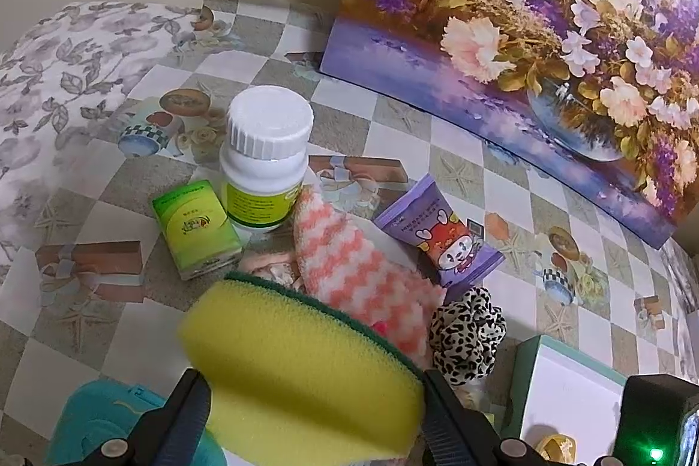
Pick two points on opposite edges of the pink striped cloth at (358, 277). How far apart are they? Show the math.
Real size ≈ 11.1 cm
Edges: (293, 227), (428, 331)
Size in pixels = √((428 - 293)² + (331 - 227)²) = 170 px
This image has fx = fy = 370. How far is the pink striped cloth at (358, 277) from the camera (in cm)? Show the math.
Distance from the camera = focal length · real size / size in pixels = 370 · 11.1 / 170 = 24.2 cm
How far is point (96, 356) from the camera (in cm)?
21.7
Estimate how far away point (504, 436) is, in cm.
23.4
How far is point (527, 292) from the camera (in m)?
0.30
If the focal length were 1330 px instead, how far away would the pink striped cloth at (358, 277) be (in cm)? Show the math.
Distance from the camera = focal length · real size / size in pixels = 1330 · 11.1 / 170 = 86.8 cm
